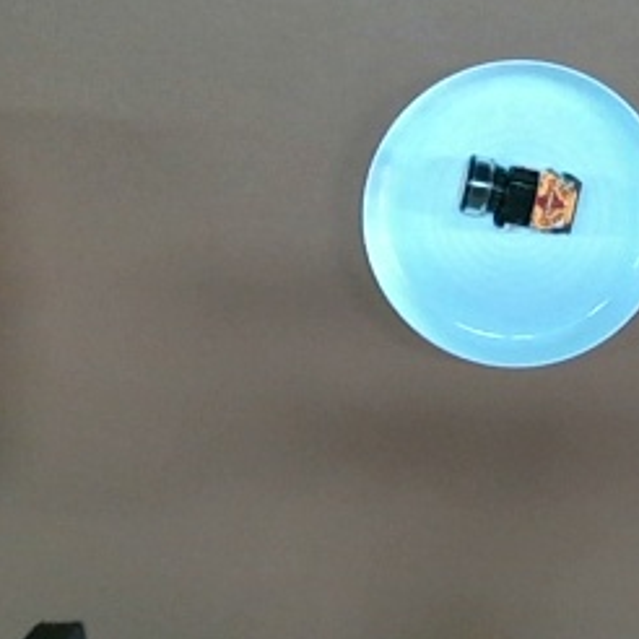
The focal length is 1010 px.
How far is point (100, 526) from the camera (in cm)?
66.5
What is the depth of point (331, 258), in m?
0.627
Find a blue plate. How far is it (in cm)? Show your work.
Pixel: (507, 297)
Endpoints: (518, 61), (518, 367)
Size in the image = 367 - 61 = 306 px
Real size: about 18.6 cm
Distance from the camera = focal length * real size / size in the image = 1010 * 18.6 / 306 = 61.4 cm
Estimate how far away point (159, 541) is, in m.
0.666
